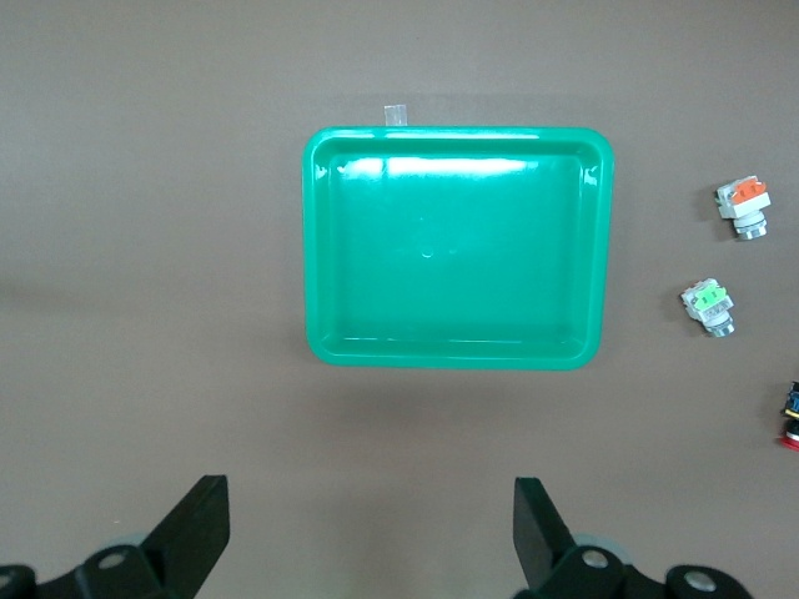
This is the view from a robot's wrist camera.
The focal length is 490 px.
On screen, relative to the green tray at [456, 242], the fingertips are lower.
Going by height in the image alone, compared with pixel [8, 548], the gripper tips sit higher.
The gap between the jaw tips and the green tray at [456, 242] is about 424mm.
